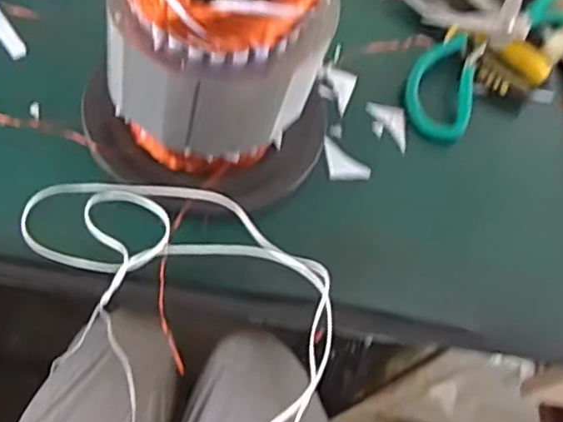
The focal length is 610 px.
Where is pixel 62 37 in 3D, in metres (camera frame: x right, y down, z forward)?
(-0.201, -0.157, 0.550)

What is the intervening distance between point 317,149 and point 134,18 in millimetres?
187

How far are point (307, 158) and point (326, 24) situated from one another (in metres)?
0.111

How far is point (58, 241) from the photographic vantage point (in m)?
0.438

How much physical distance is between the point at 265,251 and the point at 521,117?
294 mm

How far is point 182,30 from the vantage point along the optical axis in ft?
1.278

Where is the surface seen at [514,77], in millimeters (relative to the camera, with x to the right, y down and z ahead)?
(190, -109, 621)

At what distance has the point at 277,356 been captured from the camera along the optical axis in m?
0.643

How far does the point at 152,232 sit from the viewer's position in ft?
1.471

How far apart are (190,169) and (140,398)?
0.810ft

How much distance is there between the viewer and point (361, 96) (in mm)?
582

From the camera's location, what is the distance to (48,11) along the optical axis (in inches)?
22.19

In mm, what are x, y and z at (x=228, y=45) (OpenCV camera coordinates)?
(-38, -103, 406)

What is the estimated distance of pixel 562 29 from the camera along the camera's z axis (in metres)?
0.631

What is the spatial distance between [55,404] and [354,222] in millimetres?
330

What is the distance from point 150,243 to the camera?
44.3cm

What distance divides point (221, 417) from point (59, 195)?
286 millimetres

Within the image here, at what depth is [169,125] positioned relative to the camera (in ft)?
1.414
